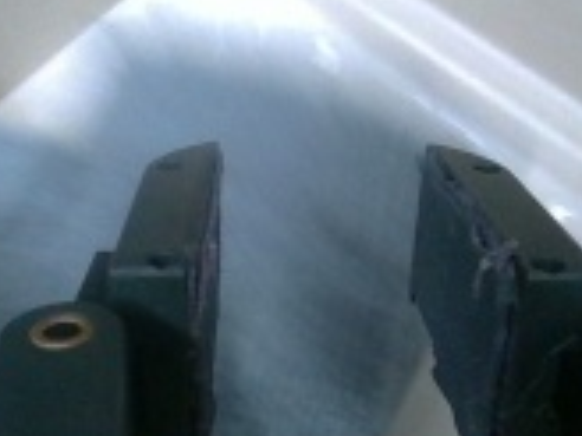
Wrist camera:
Estimate how far from the lens the spot at pixel x=484, y=47 is. Give it in cm. No need to be exact. Just the number. 21
How far into the scene is the spot at pixel x=51, y=281, counting from the camera? Give it in cm. No need to be exact. Just the number. 19
Checking: how far is the spot at pixel x=441, y=210 from my camera right now? Give it in cm. No need to be exact. Just the number. 10
Estimate how far from the lens the spot at pixel x=353, y=260 is. Give it in cm. No need to be exact. Just the number. 19
Seen from the camera, which is farther off, the spot at pixel x=473, y=260 or the spot at pixel x=23, y=218? spot at pixel x=23, y=218
What is the distance between the camera and the spot at pixel x=72, y=274? Give it in cm. No need to be exact. Just the number. 19
Now find how far the spot at pixel x=441, y=210 is from the spot at pixel x=23, y=218. Give it in cm. No need to be exact. Just the number. 14
